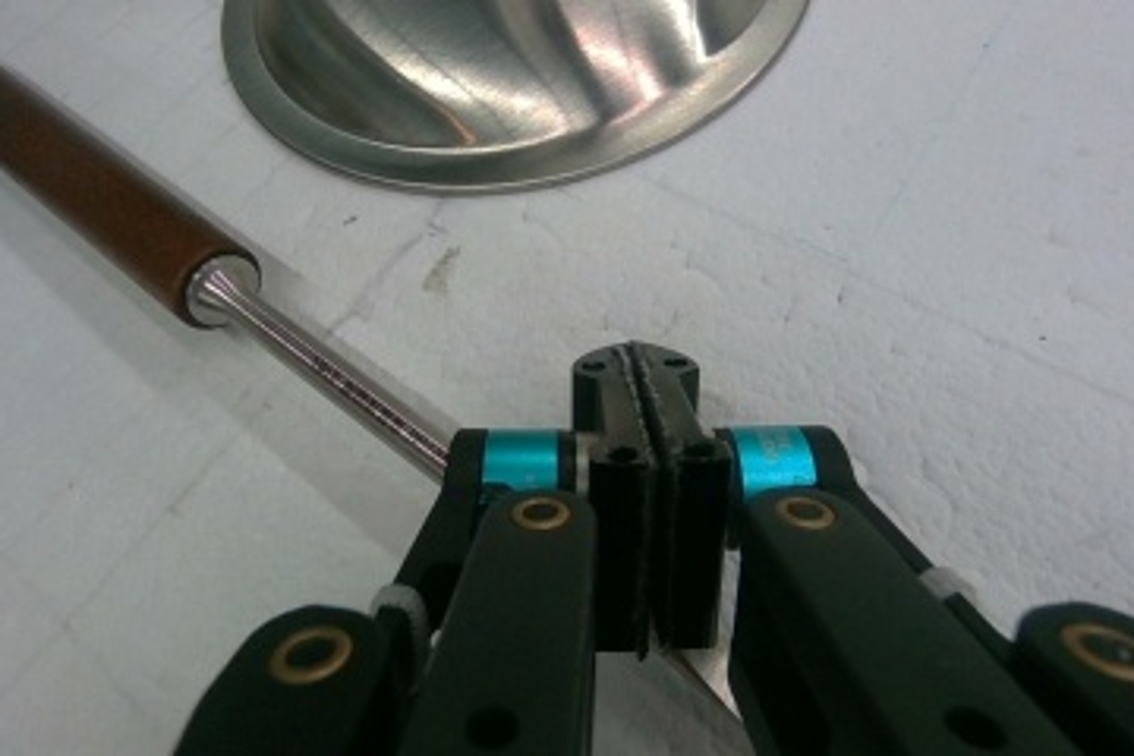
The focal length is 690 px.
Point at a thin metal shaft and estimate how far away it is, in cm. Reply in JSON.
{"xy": [225, 291], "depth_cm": 13.0}
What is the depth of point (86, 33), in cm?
18.0
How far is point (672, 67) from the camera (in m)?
0.15
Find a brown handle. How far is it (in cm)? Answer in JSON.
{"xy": [152, 234], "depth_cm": 13.0}
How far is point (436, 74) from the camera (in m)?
0.15
